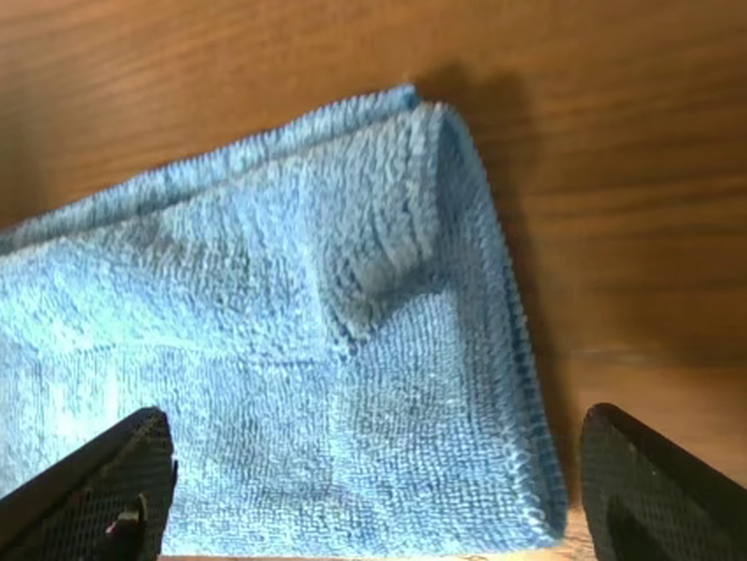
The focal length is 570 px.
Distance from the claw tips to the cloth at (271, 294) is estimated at 65mm.
